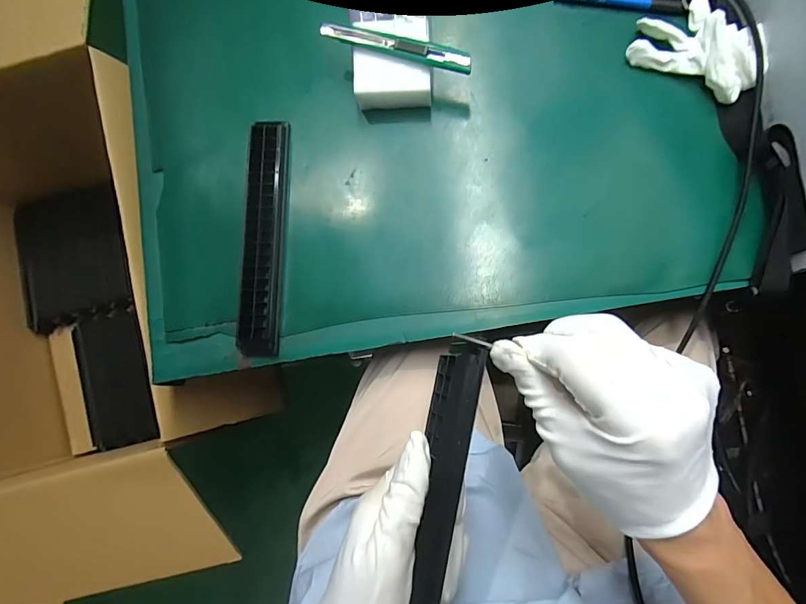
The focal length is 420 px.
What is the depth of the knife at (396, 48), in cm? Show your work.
Opposite edges: (321, 25), (471, 65)
Actual size across the view: about 14.4 cm
Size in pixels = sqrt((471 - 321)^2 + (65 - 25)^2) = 155 px
Depth = focal length * actual size / size in pixels = 420 * 14.4 / 155 = 39.0 cm
